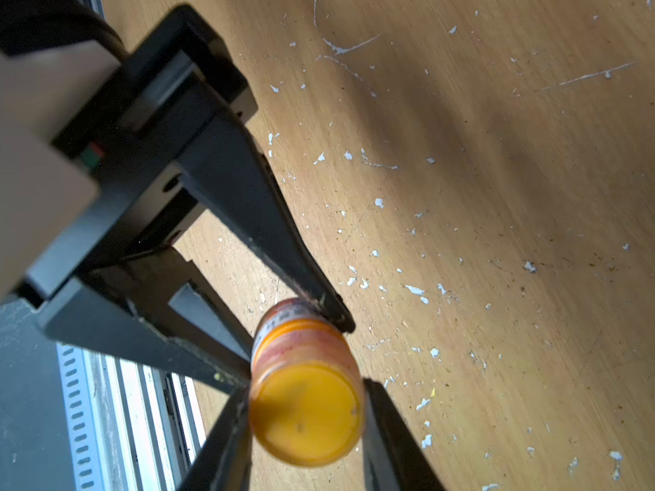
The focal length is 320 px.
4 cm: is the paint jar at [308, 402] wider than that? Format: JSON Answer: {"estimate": false}
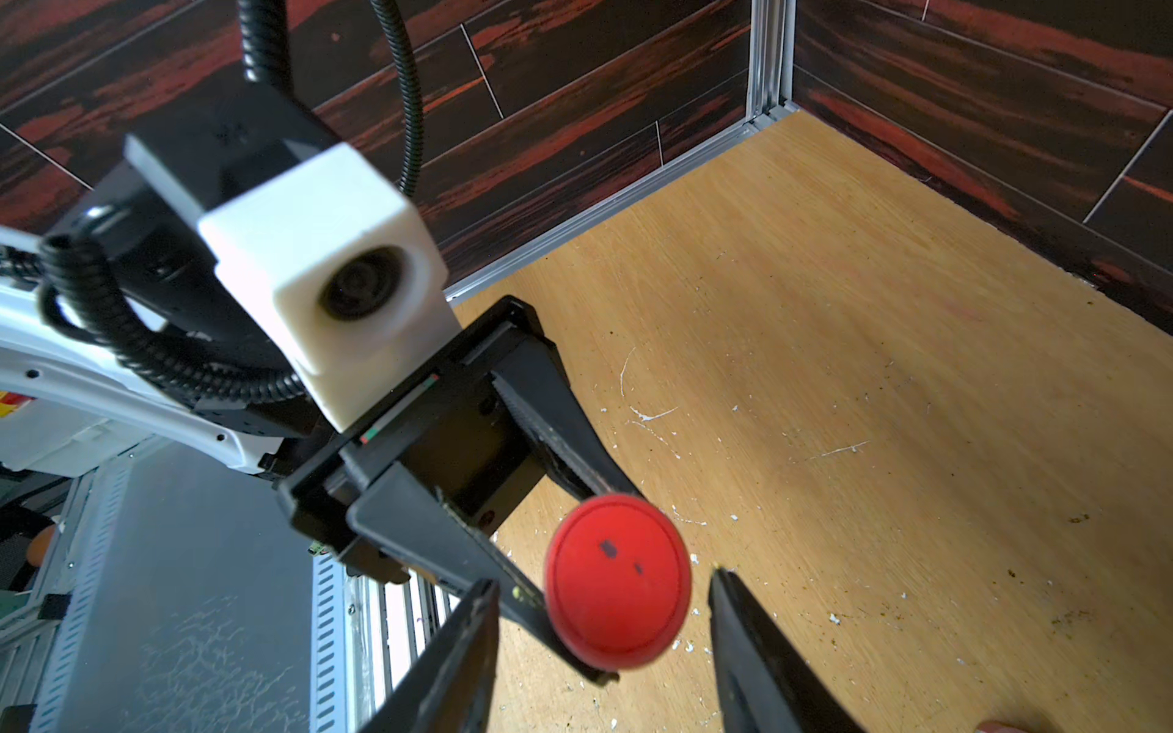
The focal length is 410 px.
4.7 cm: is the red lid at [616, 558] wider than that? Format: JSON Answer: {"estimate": false}
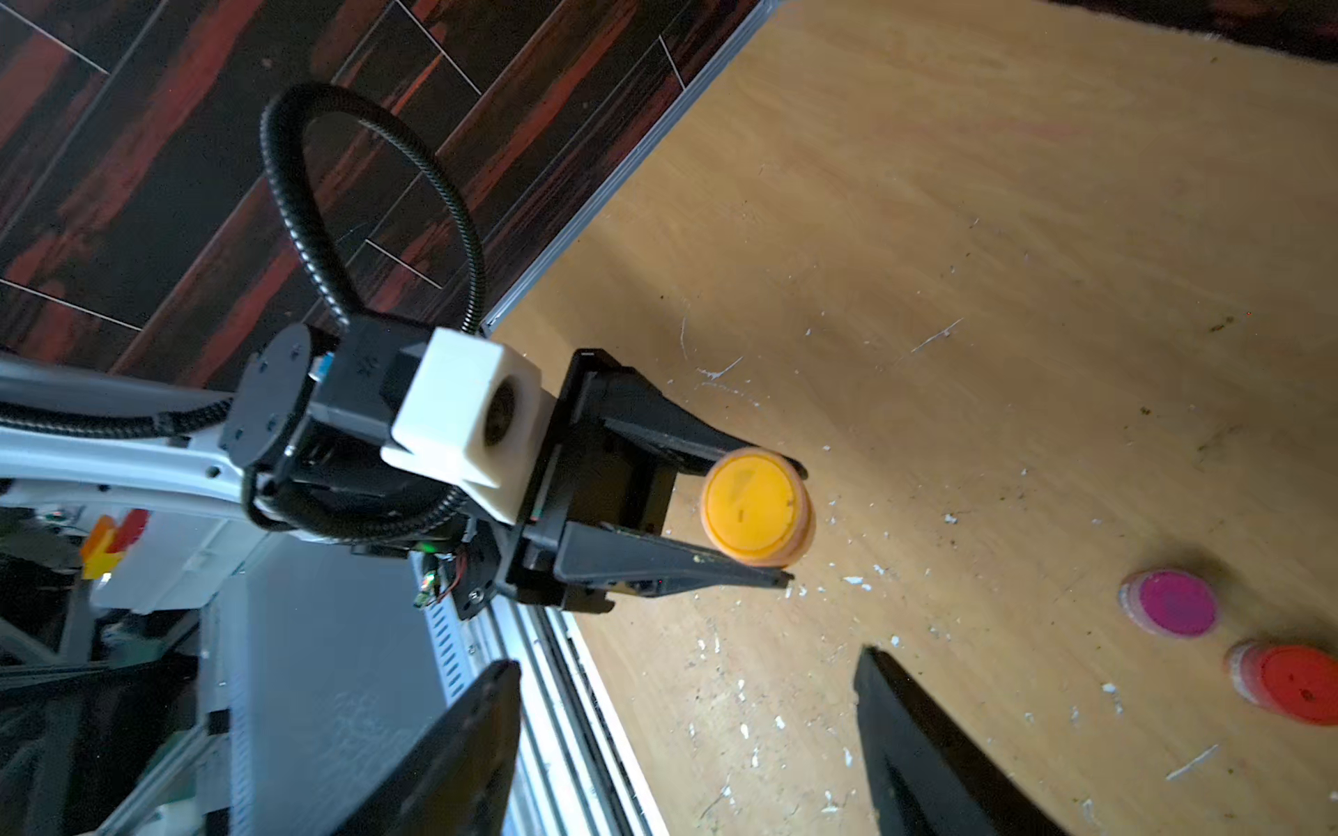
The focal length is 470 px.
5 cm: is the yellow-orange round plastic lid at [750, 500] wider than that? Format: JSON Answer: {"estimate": false}
